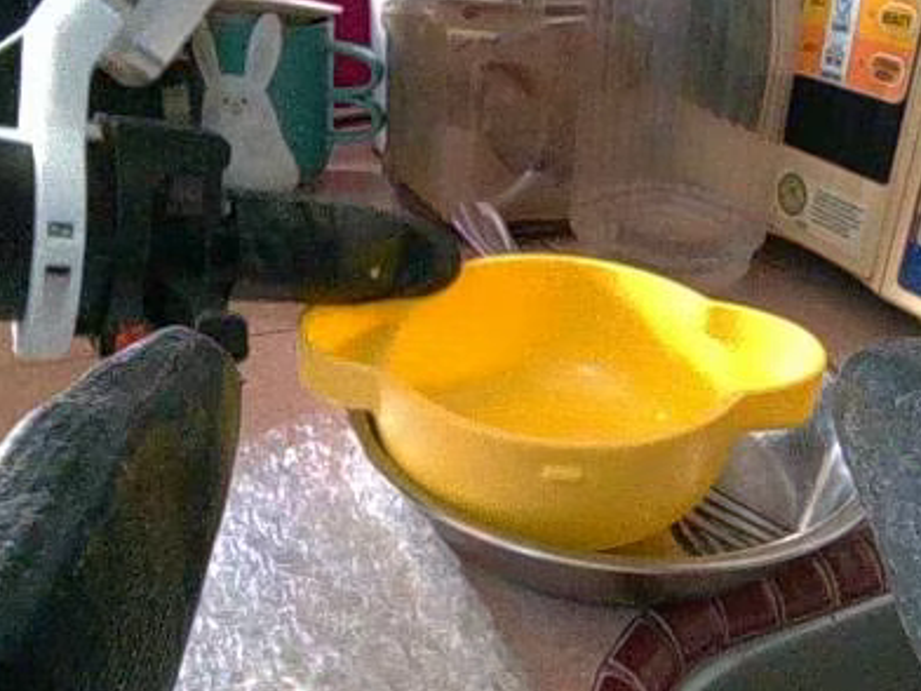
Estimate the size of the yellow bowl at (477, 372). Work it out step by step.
Real size ≈ 12.1 cm
Opposite edges: (303, 321), (729, 446)
Size in the image = √((729 - 303)² + (446 - 321)²) = 444 px
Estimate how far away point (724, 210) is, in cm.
43.0
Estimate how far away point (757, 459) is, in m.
0.316
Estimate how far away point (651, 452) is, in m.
0.232
